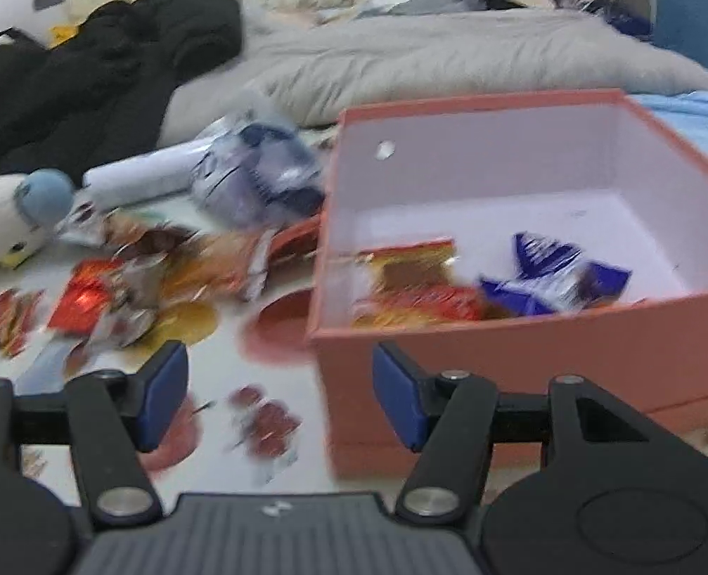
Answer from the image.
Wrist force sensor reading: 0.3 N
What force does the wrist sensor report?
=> The wrist sensor reports a force of 0.3 N.
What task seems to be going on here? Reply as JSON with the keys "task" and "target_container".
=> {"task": "putting wrapped snacks into a container", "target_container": "open box"}
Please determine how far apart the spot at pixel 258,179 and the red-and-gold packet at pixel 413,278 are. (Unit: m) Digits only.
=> 0.188
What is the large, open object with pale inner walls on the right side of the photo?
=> It is an open box.
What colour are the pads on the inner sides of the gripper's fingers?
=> The pads are blue.
